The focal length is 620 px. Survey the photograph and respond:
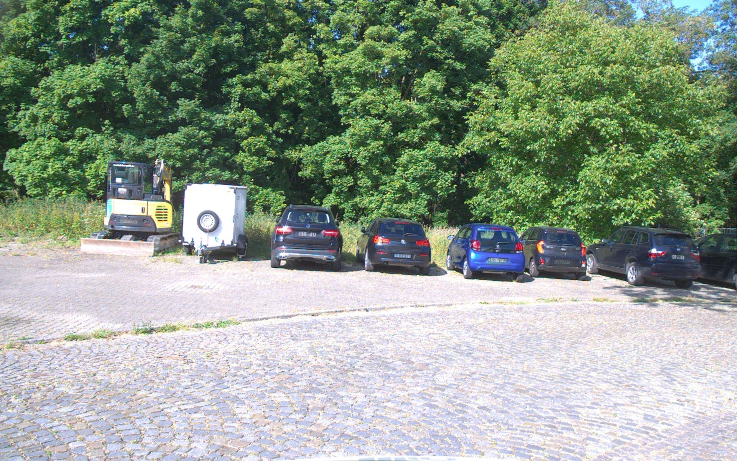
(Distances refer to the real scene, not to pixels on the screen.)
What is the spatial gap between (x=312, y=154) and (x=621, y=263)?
15.3m

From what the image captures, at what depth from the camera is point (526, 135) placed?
87.8 ft

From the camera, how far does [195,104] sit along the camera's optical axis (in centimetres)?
2714

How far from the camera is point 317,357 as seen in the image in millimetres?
6528

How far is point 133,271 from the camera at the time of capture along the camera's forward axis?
45.3 feet

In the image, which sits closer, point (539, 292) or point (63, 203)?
point (539, 292)

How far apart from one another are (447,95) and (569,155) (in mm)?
6539

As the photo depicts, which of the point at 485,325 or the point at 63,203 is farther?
the point at 63,203

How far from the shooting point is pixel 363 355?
6.82m

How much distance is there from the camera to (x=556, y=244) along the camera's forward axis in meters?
18.4

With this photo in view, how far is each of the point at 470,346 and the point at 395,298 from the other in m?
4.27

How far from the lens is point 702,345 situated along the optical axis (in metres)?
8.75

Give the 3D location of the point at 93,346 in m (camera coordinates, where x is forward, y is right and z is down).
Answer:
(6.73, -3.06, 1.24)

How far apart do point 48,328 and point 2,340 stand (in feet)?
2.82

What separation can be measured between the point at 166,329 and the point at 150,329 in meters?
0.21

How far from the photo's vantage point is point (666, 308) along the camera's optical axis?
12923 millimetres

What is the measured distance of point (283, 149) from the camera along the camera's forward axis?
30.0m

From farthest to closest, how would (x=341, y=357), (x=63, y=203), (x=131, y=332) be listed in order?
(x=63, y=203)
(x=131, y=332)
(x=341, y=357)

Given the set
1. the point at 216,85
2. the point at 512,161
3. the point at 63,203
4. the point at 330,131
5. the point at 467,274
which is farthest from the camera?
the point at 330,131

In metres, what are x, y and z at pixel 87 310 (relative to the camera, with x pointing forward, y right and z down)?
(8.89, -4.11, 1.14)

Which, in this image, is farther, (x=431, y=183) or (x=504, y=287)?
(x=431, y=183)

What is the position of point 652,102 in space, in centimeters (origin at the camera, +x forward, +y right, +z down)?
(2798, 1255, -534)

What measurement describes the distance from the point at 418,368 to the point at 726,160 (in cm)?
4036
